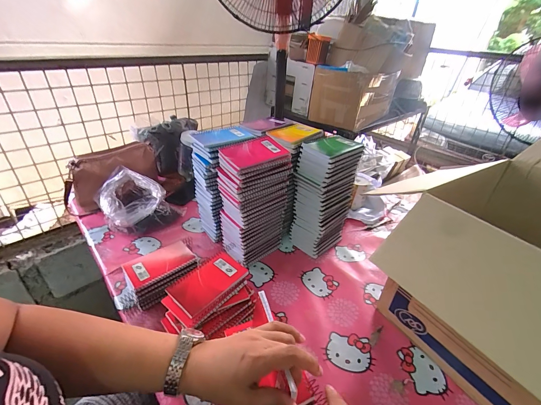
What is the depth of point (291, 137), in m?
0.684
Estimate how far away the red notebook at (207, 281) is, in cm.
50.9
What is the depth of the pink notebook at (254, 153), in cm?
58.0
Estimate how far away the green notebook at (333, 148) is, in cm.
63.7
